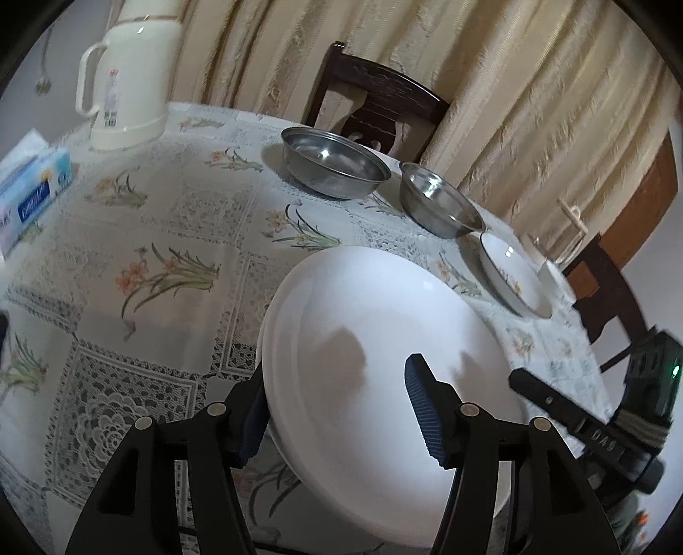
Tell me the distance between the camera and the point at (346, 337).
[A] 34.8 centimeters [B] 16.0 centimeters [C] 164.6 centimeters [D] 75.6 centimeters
B
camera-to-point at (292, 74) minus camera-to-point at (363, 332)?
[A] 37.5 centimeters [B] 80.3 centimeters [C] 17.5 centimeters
A
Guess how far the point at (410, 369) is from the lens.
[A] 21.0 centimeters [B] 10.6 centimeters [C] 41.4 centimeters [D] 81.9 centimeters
B
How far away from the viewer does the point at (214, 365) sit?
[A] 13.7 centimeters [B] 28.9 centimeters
A
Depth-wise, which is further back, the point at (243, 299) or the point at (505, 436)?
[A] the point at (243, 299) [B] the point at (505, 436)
A
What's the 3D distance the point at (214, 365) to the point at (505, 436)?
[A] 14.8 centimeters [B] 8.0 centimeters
A
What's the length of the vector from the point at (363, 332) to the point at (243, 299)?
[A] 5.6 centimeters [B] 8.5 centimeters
B
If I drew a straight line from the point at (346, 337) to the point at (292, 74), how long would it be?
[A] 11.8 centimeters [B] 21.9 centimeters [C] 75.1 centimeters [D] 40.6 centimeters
C
